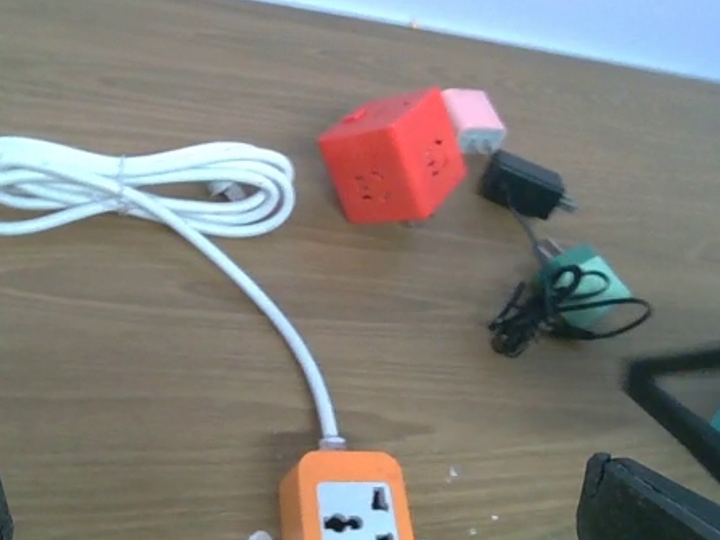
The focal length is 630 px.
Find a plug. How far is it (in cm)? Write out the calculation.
Location: (518, 184)
Opposite edges: (519, 214), (540, 165)
Span in the image = sqrt((540 - 519)^2 + (214 - 165)^2) = 53 px
Real span ≈ 3.7 cm
Distance = focal length * real span / span in the image = 630 * 3.7 / 53 = 44.0 cm
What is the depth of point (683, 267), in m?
0.462
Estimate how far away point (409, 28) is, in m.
0.554
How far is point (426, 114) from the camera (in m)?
0.360
